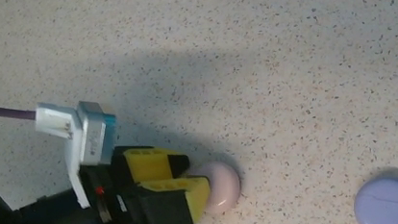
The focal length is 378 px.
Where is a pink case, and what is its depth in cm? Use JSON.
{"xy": [220, 186], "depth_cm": 34.3}
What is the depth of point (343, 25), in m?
0.356
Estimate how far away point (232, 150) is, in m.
0.375
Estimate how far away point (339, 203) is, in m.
0.321
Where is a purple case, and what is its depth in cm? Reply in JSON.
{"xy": [388, 207], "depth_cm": 28.5}
